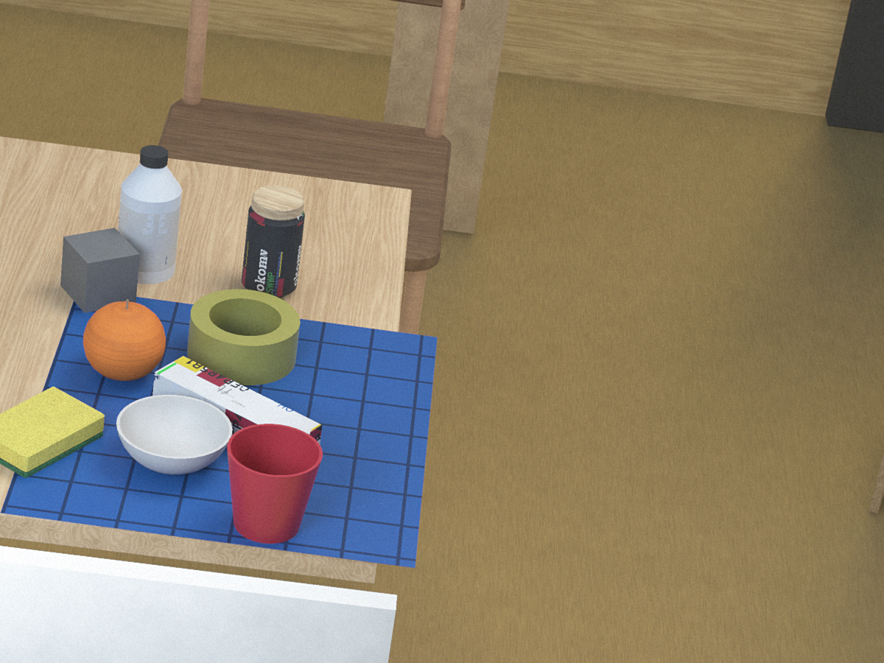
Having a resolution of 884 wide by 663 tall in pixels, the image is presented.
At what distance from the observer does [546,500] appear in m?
4.01

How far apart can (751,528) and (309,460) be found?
1697mm

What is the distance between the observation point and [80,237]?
2.76 m

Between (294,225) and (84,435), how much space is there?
1.268 feet

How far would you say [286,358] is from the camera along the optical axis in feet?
8.77

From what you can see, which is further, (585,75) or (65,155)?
(585,75)

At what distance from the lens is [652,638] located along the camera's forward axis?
3735mm

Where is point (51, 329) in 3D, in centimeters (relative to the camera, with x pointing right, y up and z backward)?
(-41.1, 0.2, -270.6)

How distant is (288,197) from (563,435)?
1471mm

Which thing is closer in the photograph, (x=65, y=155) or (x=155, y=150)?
(x=155, y=150)

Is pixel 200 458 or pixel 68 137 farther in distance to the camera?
pixel 68 137

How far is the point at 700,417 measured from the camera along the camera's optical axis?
4.28 meters

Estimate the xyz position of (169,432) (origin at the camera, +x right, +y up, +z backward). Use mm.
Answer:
(-271, -100, -2552)

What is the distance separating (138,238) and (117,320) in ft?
0.68

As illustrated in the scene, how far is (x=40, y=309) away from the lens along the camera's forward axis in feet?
8.99

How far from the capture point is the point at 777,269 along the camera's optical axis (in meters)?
4.76

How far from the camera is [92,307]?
2.75 meters
